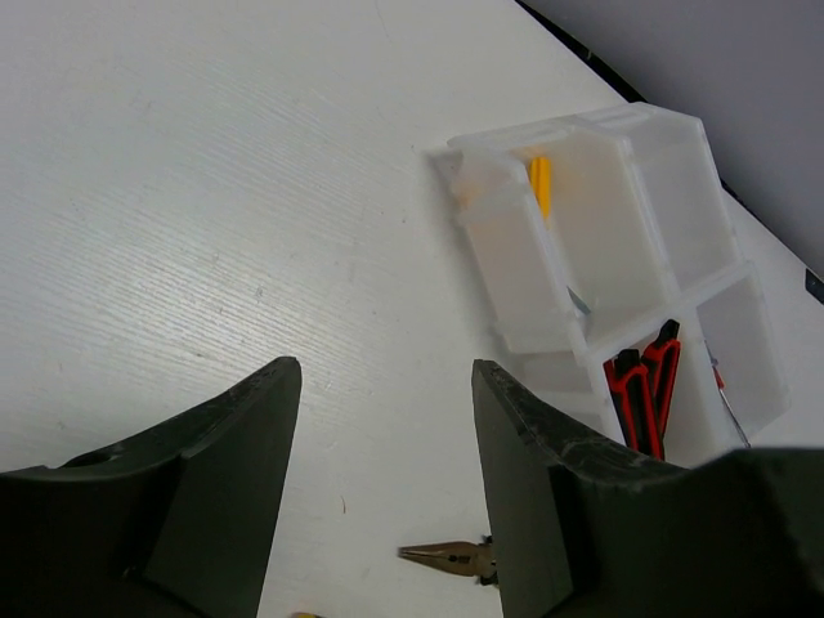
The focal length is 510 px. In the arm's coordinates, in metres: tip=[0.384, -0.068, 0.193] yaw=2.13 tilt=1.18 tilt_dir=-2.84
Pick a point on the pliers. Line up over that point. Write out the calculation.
Pliers: at (465, 559)
Spot straight below the gripper: (236, 397)
Gap right in the image: about 0.163 m
Gap up in the image: about -0.108 m
Image right, in the arm's axes = (cos(yaw), sin(yaw)) = (cos(2.13), sin(2.13)) = (-0.531, 0.848)
Image up, in the arm's axes = (-sin(yaw), cos(yaw)) = (-0.848, -0.531)
Move = gap right * image right + gap up * image up = 0.163 * (-0.531, 0.848) + (-0.108) * (-0.848, -0.531) = (0.005, 0.196) m
Goal = tip + move = (0.384, -0.068) + (0.005, 0.196) = (0.389, 0.128) m
Length of the move = sqrt(0.005^2 + 0.196^2) = 0.196 m
Lined up before the move (within 0.02 m)? 0.196 >= 0.02, so no
